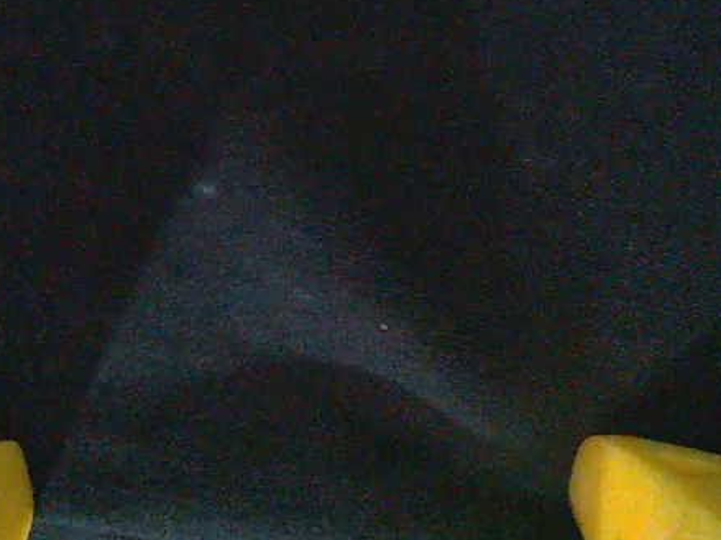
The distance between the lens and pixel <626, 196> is 7.3 centimetres.
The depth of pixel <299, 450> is 9.4 centimetres.
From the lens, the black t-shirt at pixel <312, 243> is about 7.7 centimetres away.
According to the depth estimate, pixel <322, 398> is 8.9 centimetres from the camera.
